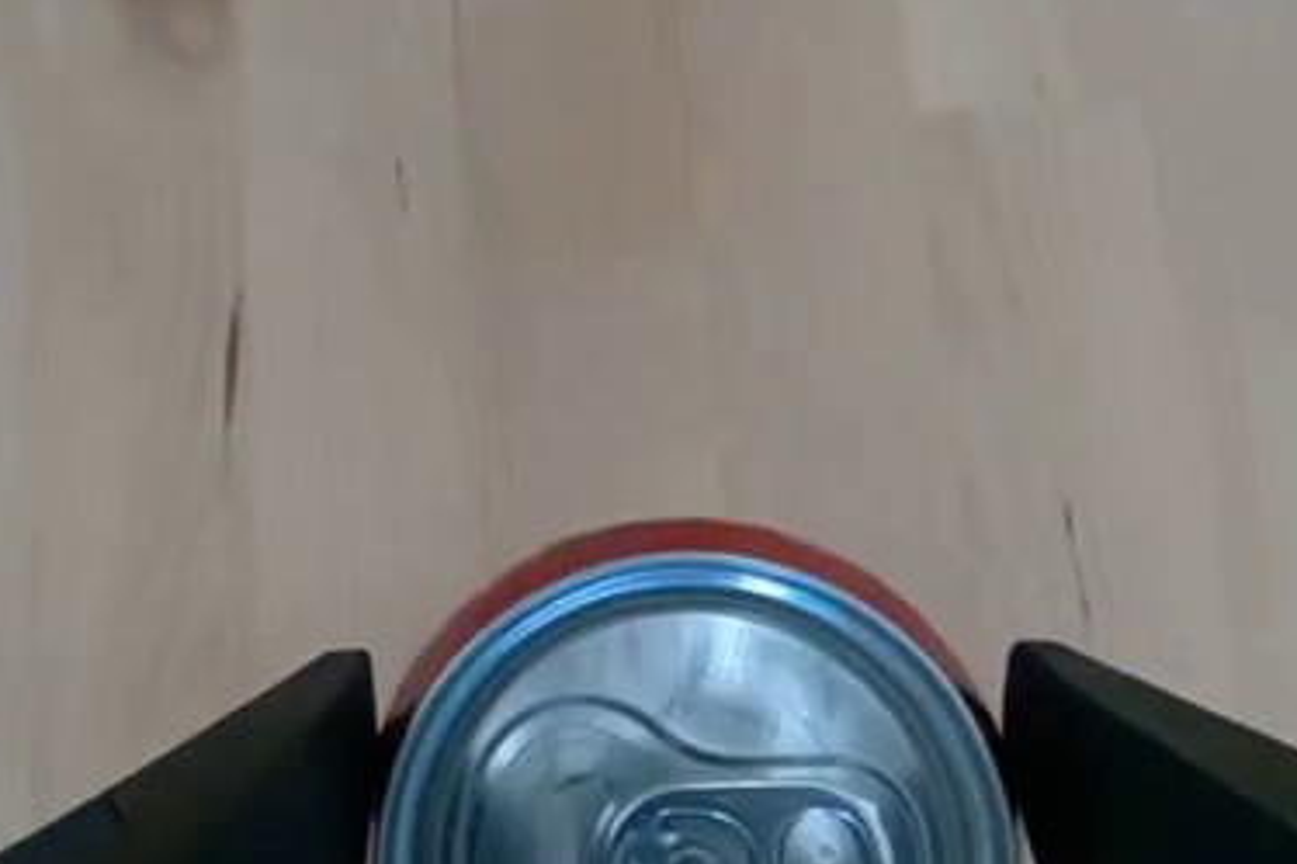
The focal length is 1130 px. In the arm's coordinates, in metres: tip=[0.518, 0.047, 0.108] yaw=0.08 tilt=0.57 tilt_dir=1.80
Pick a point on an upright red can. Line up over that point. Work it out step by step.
Upright red can: at (691, 844)
Spot straight below the gripper: (691, 725)
Offset right in the image ≈ 0.000 m
Offset up in the image ≈ -0.011 m
Image right, in the arm's axes = (cos(yaw), sin(yaw)) = (cos(0.08), sin(0.08)) = (0.997, 0.080)
Image up, in the arm's axes = (-sin(yaw), cos(yaw)) = (-0.080, 0.997)
Move = offset right × image right + offset up × image up = 0.000 × (0.997, 0.080) + (-0.011) × (-0.080, 0.997) = (0.001, -0.011) m
New position = tip + move = (0.518, 0.047) + (0.001, -0.011) = (0.519, 0.036) m
Distance to move = √(0.001² + (-0.011)²) = 0.011 m
Already lined up (within 0.02 m)? 0.011 < 0.02, so yes
